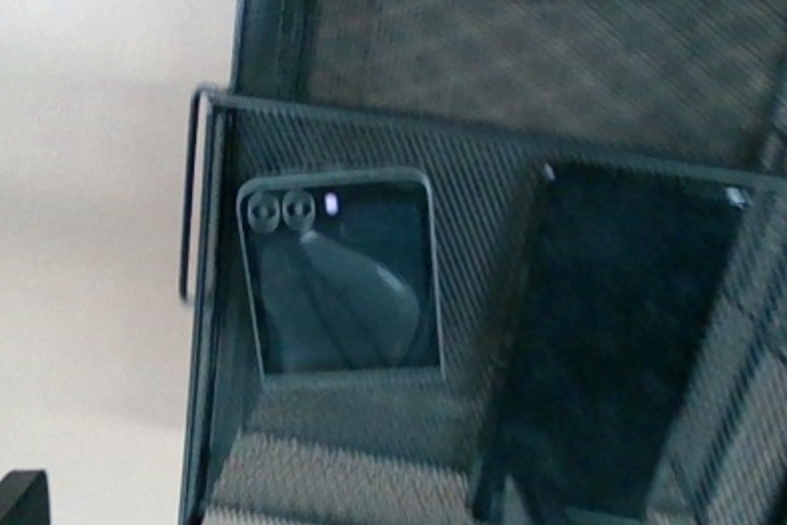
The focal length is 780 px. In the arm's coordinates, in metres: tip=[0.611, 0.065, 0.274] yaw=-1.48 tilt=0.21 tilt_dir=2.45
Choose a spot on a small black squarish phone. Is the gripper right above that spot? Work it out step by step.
Small black squarish phone: at (341, 259)
Spot straight below the gripper: (359, 267)
Error right in the image: about -0.007 m
Error up in the image: about 0.004 m
Image right, in the arm's axes = (cos(yaw), sin(yaw)) = (cos(-1.48), sin(-1.48)) = (0.091, -0.996)
Image up, in the arm's axes = (-sin(yaw), cos(yaw)) = (0.996, 0.091)
Move = error right * image right + error up * image up = -0.007 * (0.091, -0.996) + 0.004 * (0.996, 0.091) = (0.003, 0.007) m
New position = tip + move = (0.611, 0.065) + (0.003, 0.007) = (0.614, 0.072) m
Length of the move = sqrt(0.003^2 + 0.007^2) = 0.008 m
Lined up (within 0.02 m)? 0.008 < 0.02, so yes
